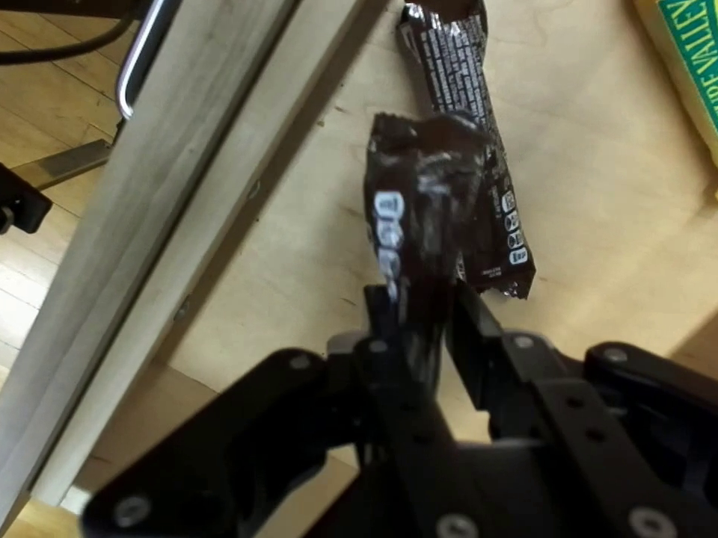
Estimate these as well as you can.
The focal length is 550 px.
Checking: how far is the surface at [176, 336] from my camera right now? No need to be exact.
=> ~0.28 meters
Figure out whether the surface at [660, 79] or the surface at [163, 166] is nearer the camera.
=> the surface at [163, 166]
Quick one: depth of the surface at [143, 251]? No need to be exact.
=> ~0.15 meters
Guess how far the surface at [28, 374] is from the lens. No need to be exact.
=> ~0.16 meters
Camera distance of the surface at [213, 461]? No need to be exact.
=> ~0.09 meters
